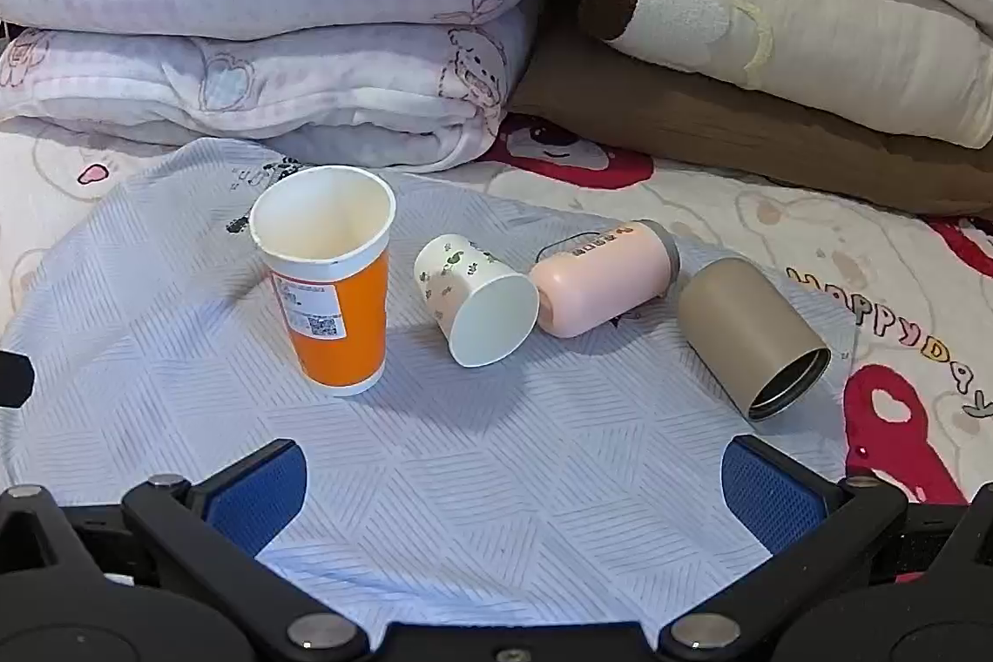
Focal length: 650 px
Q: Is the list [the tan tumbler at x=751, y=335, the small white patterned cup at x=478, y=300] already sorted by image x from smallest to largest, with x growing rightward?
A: no
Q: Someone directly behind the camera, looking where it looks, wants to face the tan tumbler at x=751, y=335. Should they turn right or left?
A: right
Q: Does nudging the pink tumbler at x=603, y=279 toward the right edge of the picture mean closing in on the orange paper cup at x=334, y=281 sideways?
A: no
